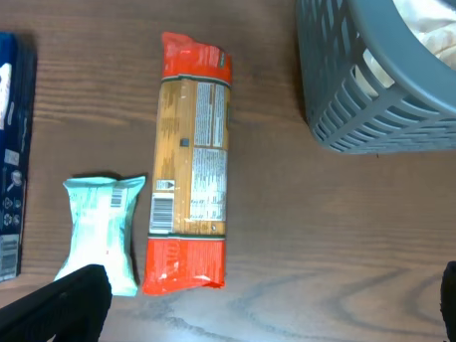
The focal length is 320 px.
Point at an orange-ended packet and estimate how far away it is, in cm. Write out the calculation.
Position in the image: (187, 227)
Edges: (183, 288), (202, 43)
Size in the image = sqrt((202 - 183)^2 + (288 - 43)^2) = 246 px
Physical size: about 27.7 cm
Depth = focal length * physical size / size in the image = 320 * 27.7 / 246 = 36.0 cm
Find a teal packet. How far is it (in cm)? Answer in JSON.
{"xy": [102, 195], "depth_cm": 34.3}
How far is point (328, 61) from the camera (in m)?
0.260
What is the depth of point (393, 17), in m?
0.138
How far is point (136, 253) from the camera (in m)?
0.367
